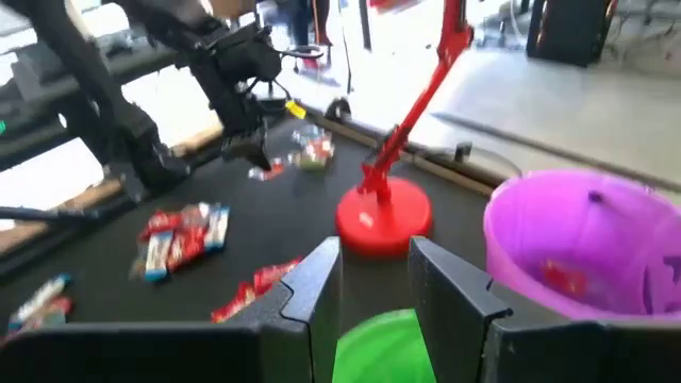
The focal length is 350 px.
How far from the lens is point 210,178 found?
2.346 feet

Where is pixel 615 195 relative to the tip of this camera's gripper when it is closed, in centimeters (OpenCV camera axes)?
(27.0, -1.6, 24.9)

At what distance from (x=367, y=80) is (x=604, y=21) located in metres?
1.76

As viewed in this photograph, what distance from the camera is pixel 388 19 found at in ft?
13.23

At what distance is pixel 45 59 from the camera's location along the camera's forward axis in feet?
2.25

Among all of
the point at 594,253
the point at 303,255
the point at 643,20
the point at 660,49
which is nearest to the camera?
the point at 594,253

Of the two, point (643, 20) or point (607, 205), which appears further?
point (643, 20)

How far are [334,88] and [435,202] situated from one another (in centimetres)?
262.0

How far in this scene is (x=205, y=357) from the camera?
0.04 m

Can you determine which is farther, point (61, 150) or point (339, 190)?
point (61, 150)

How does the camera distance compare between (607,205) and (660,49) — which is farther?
(660,49)

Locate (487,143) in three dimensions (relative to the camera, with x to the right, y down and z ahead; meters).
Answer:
(0.851, -0.301, 2.088)

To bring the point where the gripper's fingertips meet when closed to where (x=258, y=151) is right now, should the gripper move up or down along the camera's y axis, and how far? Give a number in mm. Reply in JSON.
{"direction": "up", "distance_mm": 78}

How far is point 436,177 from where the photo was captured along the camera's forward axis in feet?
1.98

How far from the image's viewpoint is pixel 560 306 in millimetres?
267

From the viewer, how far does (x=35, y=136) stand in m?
0.82

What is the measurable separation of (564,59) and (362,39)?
6.228 ft

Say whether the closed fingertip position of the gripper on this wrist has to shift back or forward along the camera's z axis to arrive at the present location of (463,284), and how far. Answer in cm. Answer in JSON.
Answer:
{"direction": "back", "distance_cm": 3.7}

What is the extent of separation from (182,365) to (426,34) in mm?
3981

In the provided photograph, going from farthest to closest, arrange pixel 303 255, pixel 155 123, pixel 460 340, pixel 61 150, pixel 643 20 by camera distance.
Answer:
pixel 643 20
pixel 61 150
pixel 155 123
pixel 303 255
pixel 460 340

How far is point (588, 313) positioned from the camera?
259mm

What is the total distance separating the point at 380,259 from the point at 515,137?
190.9cm

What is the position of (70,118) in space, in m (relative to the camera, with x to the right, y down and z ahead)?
(-0.603, -0.162, 0.744)

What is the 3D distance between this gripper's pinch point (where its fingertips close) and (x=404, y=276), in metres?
0.38

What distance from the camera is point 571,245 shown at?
417 millimetres

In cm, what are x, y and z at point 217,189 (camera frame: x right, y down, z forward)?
(-25.7, -0.6, 68.3)

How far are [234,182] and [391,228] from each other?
35.5 cm
